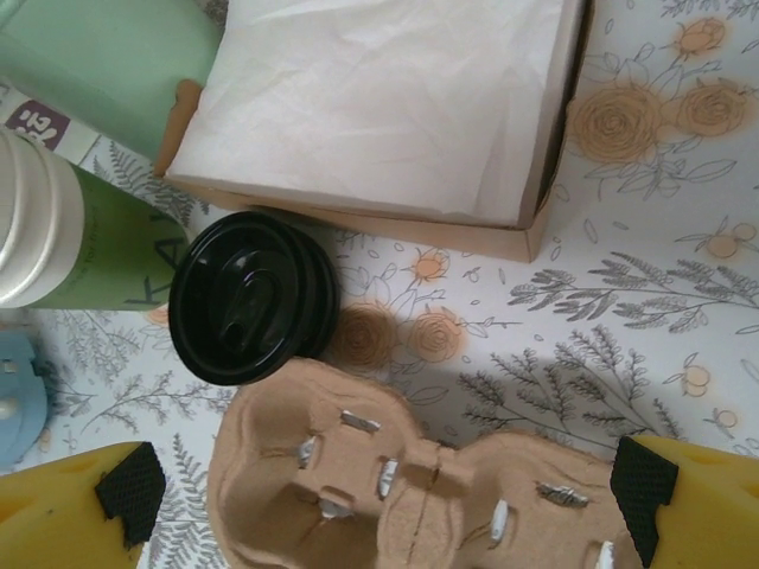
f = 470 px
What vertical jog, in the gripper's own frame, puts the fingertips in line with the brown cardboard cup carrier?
Down by 0.087 metres
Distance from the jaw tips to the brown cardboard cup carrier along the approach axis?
About 0.076 metres
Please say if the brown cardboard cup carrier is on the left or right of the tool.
Right
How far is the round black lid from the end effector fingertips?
About 0.178 metres
